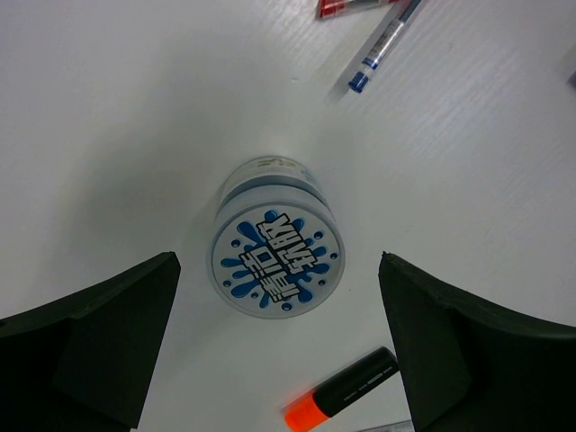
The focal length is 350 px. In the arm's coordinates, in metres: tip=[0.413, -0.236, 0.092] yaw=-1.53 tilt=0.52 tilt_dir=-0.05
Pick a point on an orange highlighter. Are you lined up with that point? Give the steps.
Orange highlighter: pixel (343, 389)
Where the gripper would land: (275, 251)
Error right in the picture ≈ 0.052 m
Error up in the picture ≈ -0.158 m
Picture right, in the arm's axes = (cos(yaw), sin(yaw)) = (cos(-1.53), sin(-1.53)) = (0.041, -0.999)
Picture up, in the arm's axes = (-sin(yaw), cos(yaw)) = (0.999, 0.041)
Move = error right * picture right + error up * picture up = 0.052 * (0.041, -0.999) + (-0.158) * (0.999, 0.041) = (-0.156, -0.058) m
Goal = tip + move = (0.413, -0.236) + (-0.156, -0.058) = (0.257, -0.294) m
Length of the move = sqrt((-0.156)^2 + (-0.058)^2) = 0.166 m
Lined up (within 0.02 m)? 0.166 >= 0.02, so no
